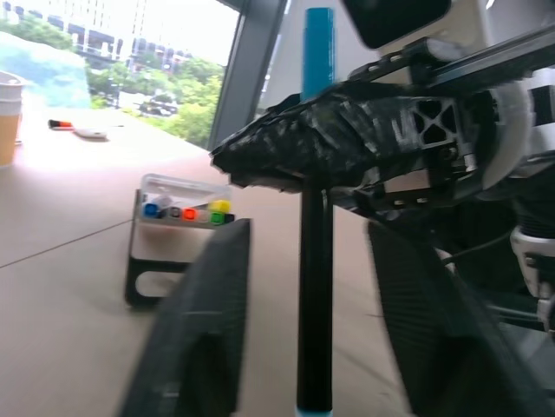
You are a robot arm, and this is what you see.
please estimate depth for pixel 144,290
A) 27.0 centimetres
B) 12.6 centimetres
Answer: A
Depth-wise, pixel 452,69 or pixel 373,38: which comes first?
A) pixel 373,38
B) pixel 452,69
Answer: B
How distant is pixel 388,85 from pixel 234,237?
A) 6.5 centimetres
B) 12.3 centimetres
Answer: A
